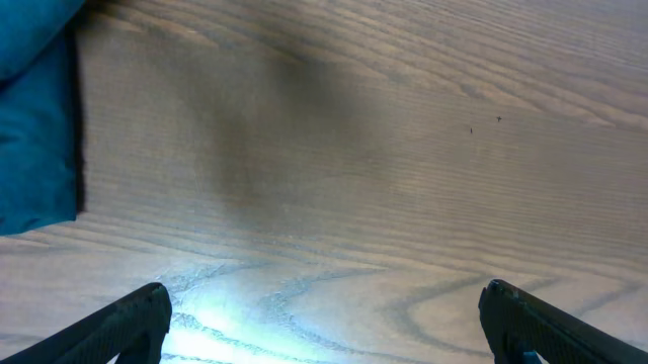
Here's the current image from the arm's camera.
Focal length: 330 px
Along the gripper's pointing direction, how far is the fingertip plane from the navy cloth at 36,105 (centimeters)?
about 14.6 centimeters
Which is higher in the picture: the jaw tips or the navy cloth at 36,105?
the navy cloth at 36,105
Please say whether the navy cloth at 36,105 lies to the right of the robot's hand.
no
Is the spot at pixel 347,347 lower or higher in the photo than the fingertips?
lower
